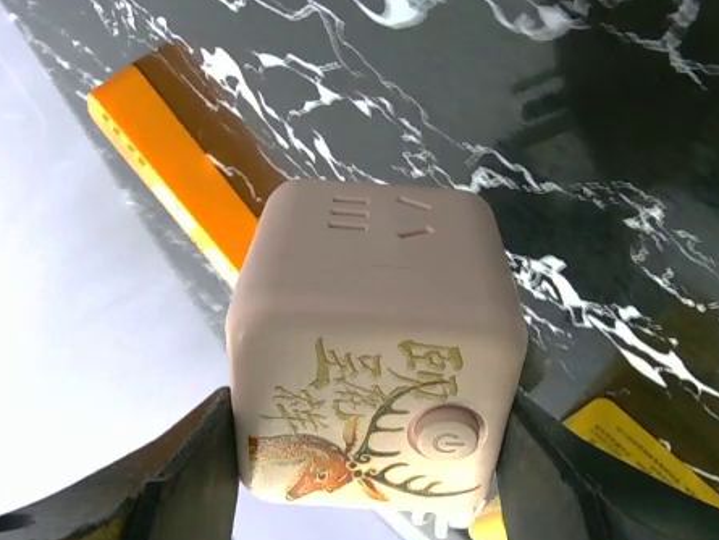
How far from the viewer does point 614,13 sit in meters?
0.12

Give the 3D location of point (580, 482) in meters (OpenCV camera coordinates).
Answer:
(0.030, 0.029, 0.084)

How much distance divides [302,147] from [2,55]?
426mm

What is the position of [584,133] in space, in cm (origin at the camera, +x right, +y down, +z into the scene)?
(5.2, -3.2, 14.7)

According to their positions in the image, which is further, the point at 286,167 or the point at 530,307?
the point at 286,167

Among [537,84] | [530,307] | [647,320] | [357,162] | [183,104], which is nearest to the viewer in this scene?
[537,84]

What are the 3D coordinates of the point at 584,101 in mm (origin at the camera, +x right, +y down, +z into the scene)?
(50, -37, 141)

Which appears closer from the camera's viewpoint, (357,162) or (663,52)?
(663,52)

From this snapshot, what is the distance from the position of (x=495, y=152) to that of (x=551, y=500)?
108 mm

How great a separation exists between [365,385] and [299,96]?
15.3cm

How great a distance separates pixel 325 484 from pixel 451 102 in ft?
0.35

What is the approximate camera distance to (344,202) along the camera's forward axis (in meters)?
0.14

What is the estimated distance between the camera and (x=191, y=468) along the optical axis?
0.315ft

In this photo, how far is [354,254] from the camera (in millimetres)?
127

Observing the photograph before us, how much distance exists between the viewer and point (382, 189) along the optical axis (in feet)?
0.50

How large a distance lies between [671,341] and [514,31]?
0.308ft

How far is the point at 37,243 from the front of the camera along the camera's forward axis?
0.69m

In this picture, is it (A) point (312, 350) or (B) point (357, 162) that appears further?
(B) point (357, 162)

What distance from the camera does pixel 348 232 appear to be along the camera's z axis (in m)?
0.14

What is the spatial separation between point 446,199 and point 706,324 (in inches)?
2.92

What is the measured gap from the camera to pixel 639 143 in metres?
0.14

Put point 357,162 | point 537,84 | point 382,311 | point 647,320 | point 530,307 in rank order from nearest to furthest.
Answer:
point 382,311 < point 537,84 < point 647,320 < point 530,307 < point 357,162

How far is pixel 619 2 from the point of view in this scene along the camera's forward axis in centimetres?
12.0
